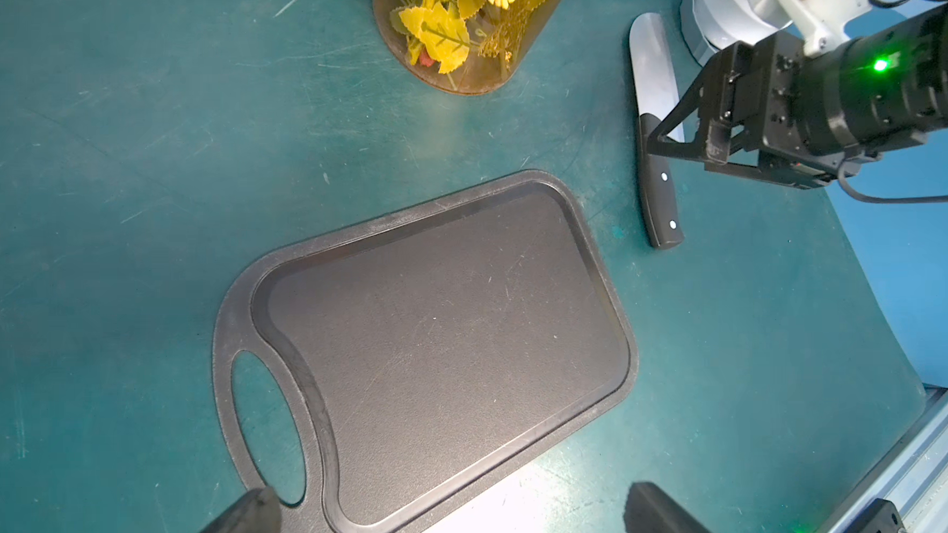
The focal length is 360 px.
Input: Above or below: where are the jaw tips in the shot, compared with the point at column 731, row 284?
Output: Below
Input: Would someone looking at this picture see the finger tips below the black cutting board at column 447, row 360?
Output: Yes
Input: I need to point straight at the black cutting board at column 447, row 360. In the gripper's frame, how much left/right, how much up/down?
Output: 0.7 cm left and 8.9 cm down
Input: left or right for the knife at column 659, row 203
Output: Right
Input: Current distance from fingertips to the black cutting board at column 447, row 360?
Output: 17.5 cm
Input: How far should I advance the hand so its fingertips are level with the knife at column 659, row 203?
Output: 26.5 cm
